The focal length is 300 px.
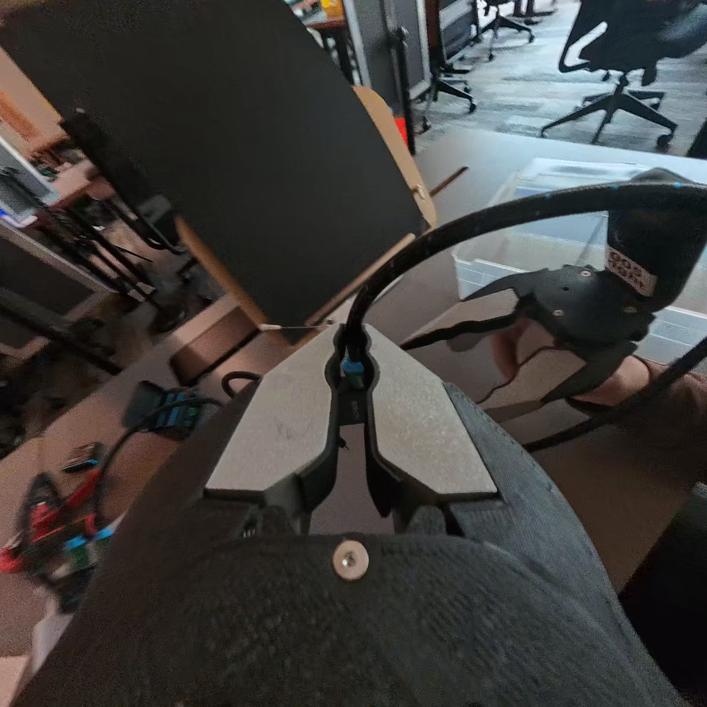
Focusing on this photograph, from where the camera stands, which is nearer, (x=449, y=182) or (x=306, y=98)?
(x=306, y=98)

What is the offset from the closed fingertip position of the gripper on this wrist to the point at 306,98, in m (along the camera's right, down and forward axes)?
(-0.060, -0.316, 0.233)

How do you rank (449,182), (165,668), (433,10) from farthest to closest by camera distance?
(433,10)
(449,182)
(165,668)

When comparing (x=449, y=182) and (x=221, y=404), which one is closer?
(x=221, y=404)

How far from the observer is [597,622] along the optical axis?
46mm

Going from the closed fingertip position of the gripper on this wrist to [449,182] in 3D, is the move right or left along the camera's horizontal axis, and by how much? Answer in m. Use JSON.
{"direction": "right", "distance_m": 0.224}

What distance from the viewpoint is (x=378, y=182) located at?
42.5 cm

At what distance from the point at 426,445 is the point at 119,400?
2.299 feet

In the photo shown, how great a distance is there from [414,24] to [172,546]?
45.14 inches

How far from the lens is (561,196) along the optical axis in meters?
0.078

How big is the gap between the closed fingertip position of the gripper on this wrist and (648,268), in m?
0.185

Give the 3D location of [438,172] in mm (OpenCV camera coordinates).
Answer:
(206, -441, 723)

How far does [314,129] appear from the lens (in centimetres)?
38.8

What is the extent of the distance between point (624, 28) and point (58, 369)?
3630mm

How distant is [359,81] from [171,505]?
1009mm

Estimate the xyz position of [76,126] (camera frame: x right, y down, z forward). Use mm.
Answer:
(-1054, -861, 1127)

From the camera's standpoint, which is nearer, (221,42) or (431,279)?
(221,42)

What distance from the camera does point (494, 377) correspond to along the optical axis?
411mm

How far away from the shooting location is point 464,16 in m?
2.117

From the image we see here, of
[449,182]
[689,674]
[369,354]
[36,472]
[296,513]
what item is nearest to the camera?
[296,513]

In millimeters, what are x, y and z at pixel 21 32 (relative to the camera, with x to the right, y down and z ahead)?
(-345, -333, 308)

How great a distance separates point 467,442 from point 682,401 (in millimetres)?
338

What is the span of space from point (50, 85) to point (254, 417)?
48.4 centimetres

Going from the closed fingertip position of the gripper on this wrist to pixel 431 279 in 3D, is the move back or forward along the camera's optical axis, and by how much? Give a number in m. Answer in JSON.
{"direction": "forward", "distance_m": 0.388}

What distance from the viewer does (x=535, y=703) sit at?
0.121 feet

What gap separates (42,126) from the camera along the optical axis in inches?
120.73

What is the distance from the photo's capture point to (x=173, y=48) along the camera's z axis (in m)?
0.347
